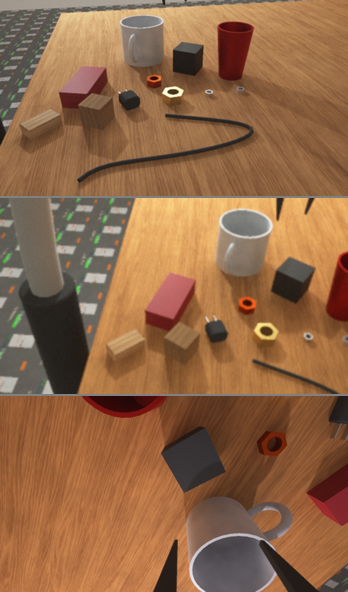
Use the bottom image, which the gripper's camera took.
(1) What's the horizontal offset of the cube located at (193, 459) from the tool tip in this view? Tell me briefly.
Solution: 11 mm left, roughly.
(2) Find the gripper displacement, left-right and up-down in the camera view, that aligns it with the mug located at (231, 553). Tell me briefly.
Solution: About 53 mm right and 110 mm down.
(3) need to line the fingers up with the nut located at (277, 446), which way, left or right? Tell me briefly.
Solution: The nut located at (277, 446)? right.
